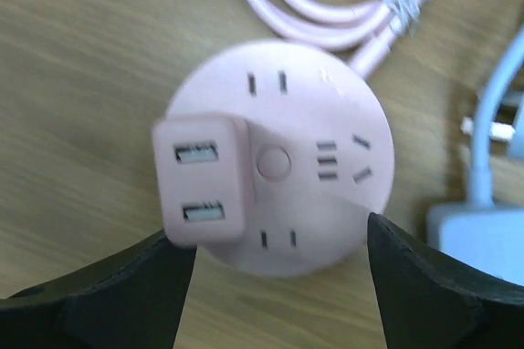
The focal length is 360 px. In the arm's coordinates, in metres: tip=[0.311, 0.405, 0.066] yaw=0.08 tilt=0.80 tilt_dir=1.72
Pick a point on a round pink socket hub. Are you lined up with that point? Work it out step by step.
Round pink socket hub: pixel (282, 159)
Spot straight below the gripper: (282, 222)
Offset right in the picture: about 0.000 m
Offset up in the picture: about 0.027 m
Picture right, in the arm's axes = (cos(yaw), sin(yaw)) = (cos(0.08), sin(0.08)) = (0.997, 0.080)
Picture up, in the arm's axes = (-sin(yaw), cos(yaw)) = (-0.080, 0.997)
Move = offset right * picture right + offset up * picture up = 0.000 * (0.997, 0.080) + 0.027 * (-0.080, 0.997) = (-0.002, 0.027) m
Target = tip + move = (0.311, 0.405) + (-0.002, 0.027) = (0.309, 0.432) m
Distance to move = sqrt((-0.002)^2 + 0.027^2) = 0.027 m
Lined up (within 0.02 m)? 0.027 >= 0.02, so no
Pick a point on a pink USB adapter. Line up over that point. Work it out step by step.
Pink USB adapter: pixel (200, 180)
Spot straight below the gripper: (282, 222)
Offset right in the picture: about -0.018 m
Offset up in the picture: about 0.023 m
Picture right, in the arm's axes = (cos(yaw), sin(yaw)) = (cos(0.08), sin(0.08)) = (0.997, 0.080)
Picture up, in the arm's axes = (-sin(yaw), cos(yaw)) = (-0.080, 0.997)
Move = offset right * picture right + offset up * picture up = -0.018 * (0.997, 0.080) + 0.023 * (-0.080, 0.997) = (-0.020, 0.021) m
Target = tip + move = (0.311, 0.405) + (-0.020, 0.021) = (0.291, 0.426) m
Distance to move = sqrt((-0.020)^2 + 0.021^2) = 0.029 m
Lined up before moving (within 0.02 m)? 0.029 >= 0.02, so no
